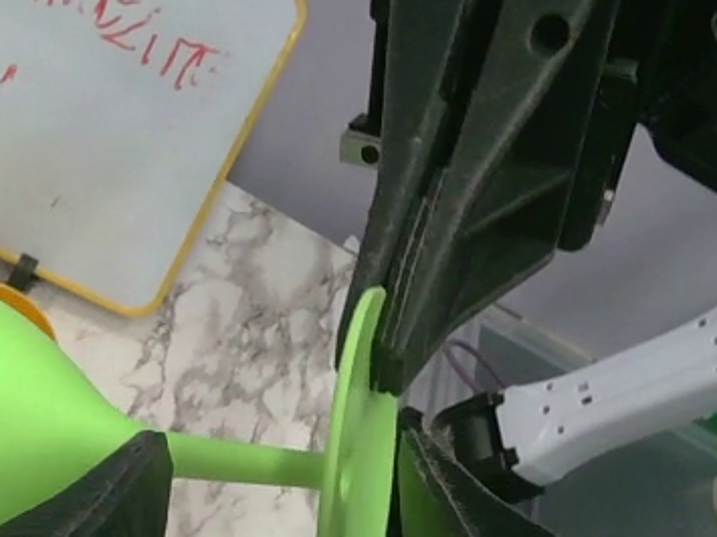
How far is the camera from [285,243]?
2.616 ft

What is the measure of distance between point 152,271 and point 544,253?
0.451m

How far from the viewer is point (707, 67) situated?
275 millimetres

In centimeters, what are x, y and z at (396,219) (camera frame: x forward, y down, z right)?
(17.2, -1.0, 0.8)

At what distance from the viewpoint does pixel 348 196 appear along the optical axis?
855 mm

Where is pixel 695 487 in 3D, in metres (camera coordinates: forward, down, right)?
(0.910, 0.254, 0.390)

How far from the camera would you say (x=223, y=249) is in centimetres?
74.9

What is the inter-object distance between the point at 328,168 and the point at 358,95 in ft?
0.297

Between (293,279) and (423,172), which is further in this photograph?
(293,279)

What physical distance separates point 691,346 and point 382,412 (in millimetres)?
395

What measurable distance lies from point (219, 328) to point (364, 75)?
27.4 centimetres

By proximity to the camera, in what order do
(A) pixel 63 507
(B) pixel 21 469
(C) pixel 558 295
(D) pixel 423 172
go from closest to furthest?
1. (A) pixel 63 507
2. (B) pixel 21 469
3. (D) pixel 423 172
4. (C) pixel 558 295

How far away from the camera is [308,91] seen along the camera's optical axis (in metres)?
0.781

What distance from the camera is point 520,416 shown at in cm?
56.5

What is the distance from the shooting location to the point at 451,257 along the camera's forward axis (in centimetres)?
17.6

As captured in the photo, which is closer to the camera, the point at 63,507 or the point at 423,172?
the point at 63,507

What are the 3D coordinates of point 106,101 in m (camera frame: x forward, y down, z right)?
(0.586, -0.121, -0.186)

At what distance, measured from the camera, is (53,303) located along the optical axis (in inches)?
24.23

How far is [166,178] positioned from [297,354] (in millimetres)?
206

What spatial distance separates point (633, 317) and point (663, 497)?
202mm

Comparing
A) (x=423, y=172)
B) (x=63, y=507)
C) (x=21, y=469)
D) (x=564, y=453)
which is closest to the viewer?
(x=63, y=507)

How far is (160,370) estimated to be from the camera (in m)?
0.631
